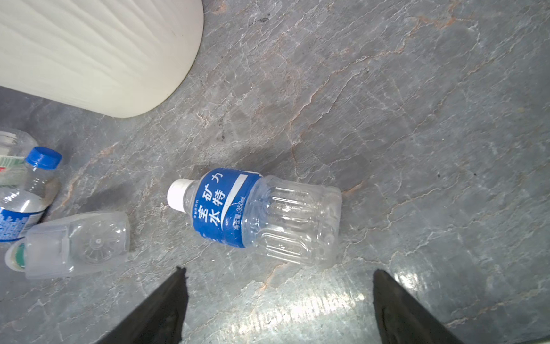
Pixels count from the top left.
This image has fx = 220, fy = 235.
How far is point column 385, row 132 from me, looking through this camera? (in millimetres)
204 millimetres

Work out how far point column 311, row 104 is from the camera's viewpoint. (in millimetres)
227 millimetres

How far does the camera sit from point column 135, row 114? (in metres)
0.285 metres

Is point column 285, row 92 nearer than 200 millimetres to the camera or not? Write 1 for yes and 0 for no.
0

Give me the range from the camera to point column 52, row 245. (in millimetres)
227 millimetres

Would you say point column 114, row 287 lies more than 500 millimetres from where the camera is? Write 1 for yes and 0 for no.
0

